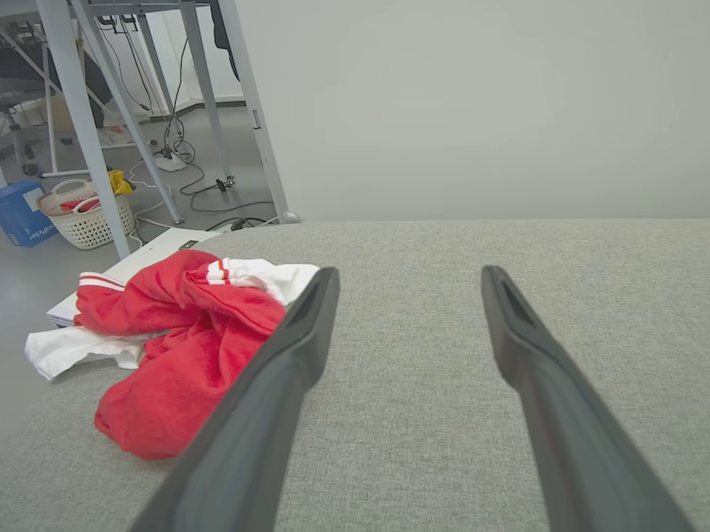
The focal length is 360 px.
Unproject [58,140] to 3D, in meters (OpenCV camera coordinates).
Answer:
(-1.760, -0.749, 2.243)

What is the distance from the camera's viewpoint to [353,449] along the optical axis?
0.231 metres

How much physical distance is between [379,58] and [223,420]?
61.0 cm

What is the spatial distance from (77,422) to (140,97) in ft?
9.160

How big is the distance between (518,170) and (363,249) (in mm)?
369

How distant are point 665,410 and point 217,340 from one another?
29.9 centimetres

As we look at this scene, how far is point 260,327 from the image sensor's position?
0.770ft

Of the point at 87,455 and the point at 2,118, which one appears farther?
the point at 2,118

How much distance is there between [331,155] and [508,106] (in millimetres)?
323

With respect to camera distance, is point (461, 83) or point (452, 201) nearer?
point (461, 83)

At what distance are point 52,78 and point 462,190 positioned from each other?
91.13 inches

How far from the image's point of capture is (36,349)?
1.135ft

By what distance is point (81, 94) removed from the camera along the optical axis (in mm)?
883

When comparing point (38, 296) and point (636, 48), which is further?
point (38, 296)

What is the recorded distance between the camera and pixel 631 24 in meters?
0.436

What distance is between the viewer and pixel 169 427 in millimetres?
215

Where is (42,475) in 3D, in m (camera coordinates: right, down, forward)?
(-0.212, 0.143, 0.259)

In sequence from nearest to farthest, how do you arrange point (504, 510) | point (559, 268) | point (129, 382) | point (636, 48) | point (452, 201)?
point (504, 510) → point (129, 382) → point (559, 268) → point (636, 48) → point (452, 201)

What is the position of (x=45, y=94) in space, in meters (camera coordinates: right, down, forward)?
(-1.627, -0.906, 1.962)

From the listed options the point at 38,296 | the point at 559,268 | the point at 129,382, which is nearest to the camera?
the point at 129,382

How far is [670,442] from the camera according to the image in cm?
19.5

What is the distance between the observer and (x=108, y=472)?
9.86 inches

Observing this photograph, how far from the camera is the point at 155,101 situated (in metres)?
2.518
